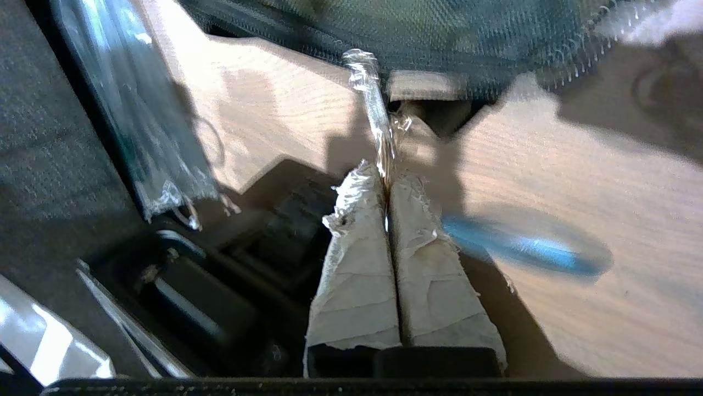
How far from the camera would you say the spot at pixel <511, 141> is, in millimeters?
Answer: 283
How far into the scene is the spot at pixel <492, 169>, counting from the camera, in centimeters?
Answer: 30.7
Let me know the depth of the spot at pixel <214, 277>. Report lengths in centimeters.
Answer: 28.9
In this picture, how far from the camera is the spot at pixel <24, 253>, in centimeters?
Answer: 55.0
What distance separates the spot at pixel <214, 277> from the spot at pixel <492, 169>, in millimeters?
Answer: 252
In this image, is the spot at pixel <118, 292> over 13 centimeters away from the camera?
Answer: yes
